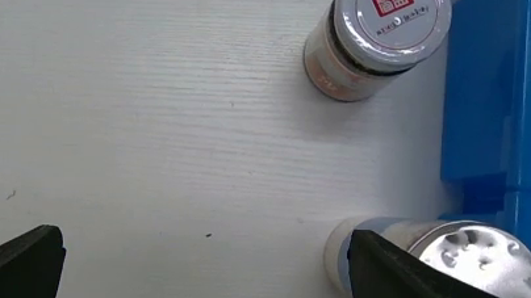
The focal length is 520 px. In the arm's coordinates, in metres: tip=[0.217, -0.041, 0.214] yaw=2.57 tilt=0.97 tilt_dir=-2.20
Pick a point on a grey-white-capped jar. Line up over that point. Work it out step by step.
Grey-white-capped jar: pixel (384, 22)
Going straight down, the gripper lands at: (193, 232)
Error right in the picture ≈ 0.099 m
Error up in the picture ≈ 0.111 m
Picture right, in the arm's axes = (cos(yaw), sin(yaw)) = (cos(2.57), sin(2.57)) = (-0.841, 0.541)
Picture up, in the arm's axes = (-sin(yaw), cos(yaw)) = (-0.541, -0.841)
Move = error right * picture right + error up * picture up = 0.099 * (-0.841, 0.541) + 0.111 * (-0.541, -0.841) = (-0.143, -0.040) m
Goal = tip + move = (0.217, -0.041) + (-0.143, -0.040) = (0.074, -0.081) m
Distance to move = sqrt((-0.143)^2 + (-0.040)^2) = 0.148 m
Already lined up (within 0.02 m)? 0.148 >= 0.02, so no
